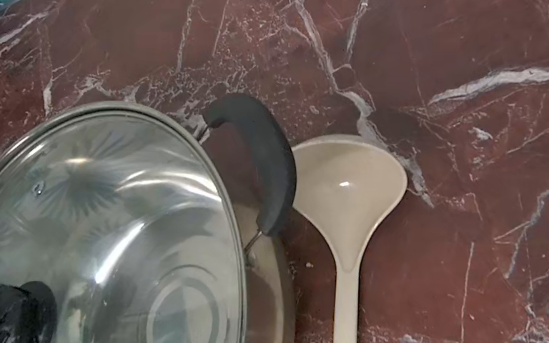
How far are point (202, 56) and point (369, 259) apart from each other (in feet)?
0.807

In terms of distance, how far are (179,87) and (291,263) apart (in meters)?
0.201

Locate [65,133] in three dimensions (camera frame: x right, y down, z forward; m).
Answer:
(-0.144, -0.027, 0.356)

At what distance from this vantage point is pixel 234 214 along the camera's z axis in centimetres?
25.9

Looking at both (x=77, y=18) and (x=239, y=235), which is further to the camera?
(x=77, y=18)

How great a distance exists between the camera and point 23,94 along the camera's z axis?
0.580 meters

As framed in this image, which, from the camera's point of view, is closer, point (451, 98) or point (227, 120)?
point (227, 120)

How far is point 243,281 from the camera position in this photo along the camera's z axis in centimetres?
24.8

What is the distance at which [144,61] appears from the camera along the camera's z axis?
505 millimetres

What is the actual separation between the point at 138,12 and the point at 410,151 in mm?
338

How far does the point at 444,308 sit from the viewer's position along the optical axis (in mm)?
312

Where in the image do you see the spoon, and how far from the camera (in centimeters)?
(344, 304), 33.8 centimeters

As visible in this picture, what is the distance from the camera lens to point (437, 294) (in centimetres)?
31.6

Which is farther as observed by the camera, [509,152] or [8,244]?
[8,244]

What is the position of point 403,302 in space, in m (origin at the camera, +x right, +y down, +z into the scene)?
(0.089, 0.082, 0.326)

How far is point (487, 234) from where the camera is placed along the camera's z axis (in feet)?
1.016

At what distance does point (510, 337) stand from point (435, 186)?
0.101 meters

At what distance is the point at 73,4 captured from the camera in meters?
0.586
